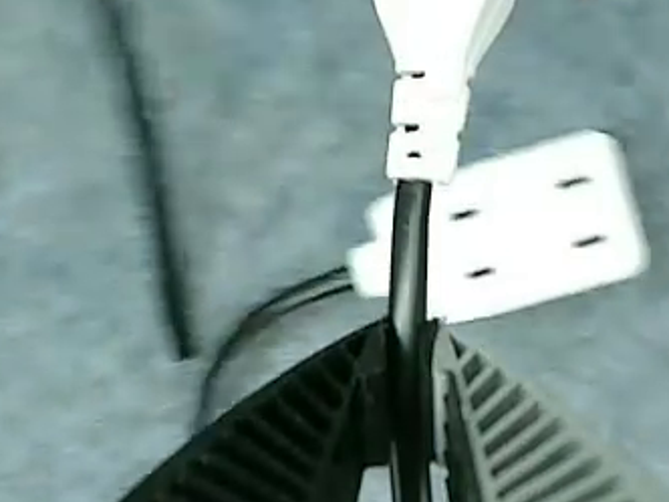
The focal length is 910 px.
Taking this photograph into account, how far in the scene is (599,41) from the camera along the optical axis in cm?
16.3

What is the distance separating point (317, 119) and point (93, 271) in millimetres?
63

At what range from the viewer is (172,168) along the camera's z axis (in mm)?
192

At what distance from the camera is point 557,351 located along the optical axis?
8.04 inches

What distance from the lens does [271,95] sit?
0.595ft

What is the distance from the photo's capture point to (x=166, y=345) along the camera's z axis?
21.7 cm

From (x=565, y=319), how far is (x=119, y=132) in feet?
0.336

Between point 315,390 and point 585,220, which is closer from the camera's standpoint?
point 315,390

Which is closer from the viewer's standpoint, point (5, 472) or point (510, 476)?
point (510, 476)

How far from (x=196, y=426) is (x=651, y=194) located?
0.122 meters

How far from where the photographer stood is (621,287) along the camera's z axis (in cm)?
19.4

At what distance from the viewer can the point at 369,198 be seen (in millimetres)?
192

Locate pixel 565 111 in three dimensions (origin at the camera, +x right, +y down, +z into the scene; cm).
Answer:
(4.4, -2.7, 17.1)

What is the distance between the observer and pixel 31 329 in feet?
0.714

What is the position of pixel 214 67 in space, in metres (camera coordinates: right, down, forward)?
(-0.023, -0.036, 0.179)

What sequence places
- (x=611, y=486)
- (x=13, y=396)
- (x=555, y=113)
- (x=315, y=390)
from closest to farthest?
(x=611, y=486) < (x=315, y=390) < (x=555, y=113) < (x=13, y=396)

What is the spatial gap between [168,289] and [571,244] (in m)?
0.089

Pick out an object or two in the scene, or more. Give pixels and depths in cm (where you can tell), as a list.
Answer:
- socket (524, 234): 18.2 cm
- black cord (410, 261)
